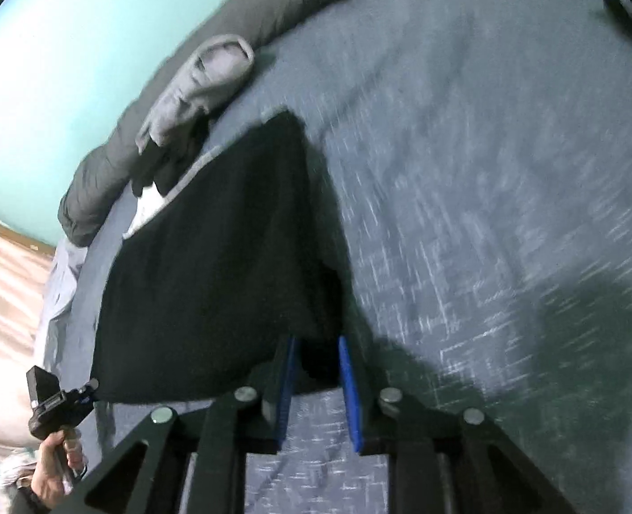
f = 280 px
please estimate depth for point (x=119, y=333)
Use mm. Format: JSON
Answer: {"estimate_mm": 294}
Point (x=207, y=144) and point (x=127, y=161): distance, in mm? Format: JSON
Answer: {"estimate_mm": 537}
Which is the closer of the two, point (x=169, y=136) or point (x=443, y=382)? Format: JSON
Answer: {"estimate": "point (x=443, y=382)"}
